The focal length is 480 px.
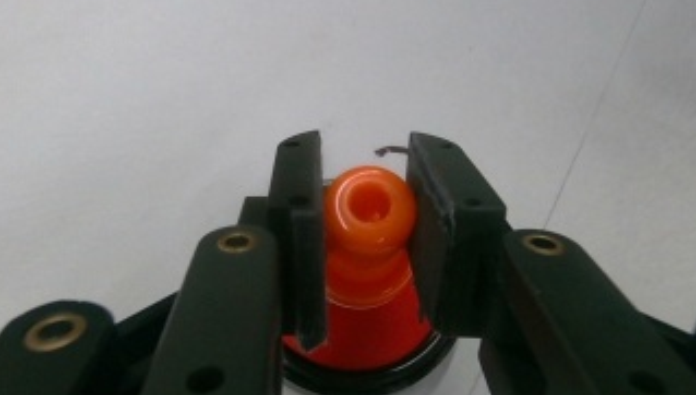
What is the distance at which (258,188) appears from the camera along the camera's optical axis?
16.5 cm

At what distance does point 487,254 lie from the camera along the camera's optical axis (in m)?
0.08

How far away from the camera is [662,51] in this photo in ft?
0.76

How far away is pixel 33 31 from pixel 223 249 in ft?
0.61

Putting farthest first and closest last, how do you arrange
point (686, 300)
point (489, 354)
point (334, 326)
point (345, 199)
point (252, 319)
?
point (686, 300) → point (334, 326) → point (345, 199) → point (489, 354) → point (252, 319)

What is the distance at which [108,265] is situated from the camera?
5.66 inches

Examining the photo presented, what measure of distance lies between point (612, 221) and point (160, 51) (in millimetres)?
189

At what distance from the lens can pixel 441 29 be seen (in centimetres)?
22.4

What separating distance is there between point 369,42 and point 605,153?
4.26 inches

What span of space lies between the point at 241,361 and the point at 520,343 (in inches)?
1.74

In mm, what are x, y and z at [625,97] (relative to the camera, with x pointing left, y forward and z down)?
(-120, 210, -43)

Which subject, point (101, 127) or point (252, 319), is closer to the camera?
point (252, 319)

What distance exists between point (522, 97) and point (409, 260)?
0.424 feet

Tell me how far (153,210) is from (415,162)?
96 millimetres

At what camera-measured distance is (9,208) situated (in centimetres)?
15.1

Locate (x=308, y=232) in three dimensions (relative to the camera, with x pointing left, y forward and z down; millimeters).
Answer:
(7, 79, 6)

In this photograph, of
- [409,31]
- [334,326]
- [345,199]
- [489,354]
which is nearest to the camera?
[489,354]

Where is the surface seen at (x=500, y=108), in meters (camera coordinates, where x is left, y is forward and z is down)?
(-0.063, 0.199, -0.037)

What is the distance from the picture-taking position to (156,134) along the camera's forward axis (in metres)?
0.17

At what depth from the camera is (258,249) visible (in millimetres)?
73

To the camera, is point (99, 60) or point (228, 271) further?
point (99, 60)

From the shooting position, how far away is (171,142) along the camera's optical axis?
0.566ft
